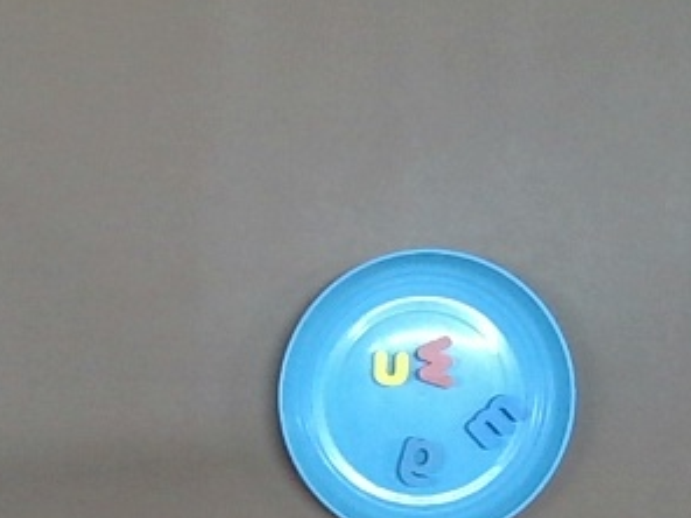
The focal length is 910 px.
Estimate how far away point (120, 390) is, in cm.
63.0
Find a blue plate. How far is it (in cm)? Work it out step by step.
Position in the image: (426, 388)
Edge pixels: (278, 396), (575, 396)
Size in pixels = 575 − 278 = 297 px
Physical size ≈ 19.8 cm
Distance = focal length × physical size ÷ size in pixels = 910 × 19.8 ÷ 297 = 60.7 cm
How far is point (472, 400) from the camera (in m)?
0.619
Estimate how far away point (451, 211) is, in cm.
61.8
